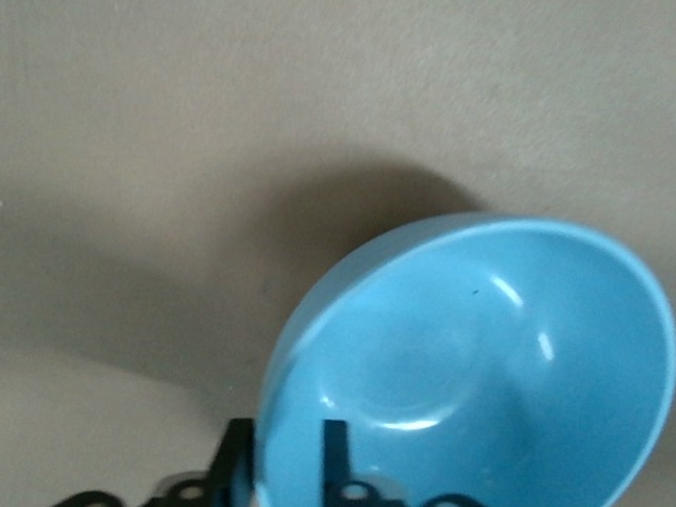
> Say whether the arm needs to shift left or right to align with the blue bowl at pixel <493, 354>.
right
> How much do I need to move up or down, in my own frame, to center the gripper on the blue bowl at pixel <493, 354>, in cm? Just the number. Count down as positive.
-2.6
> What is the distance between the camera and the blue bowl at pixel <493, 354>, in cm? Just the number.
20.5
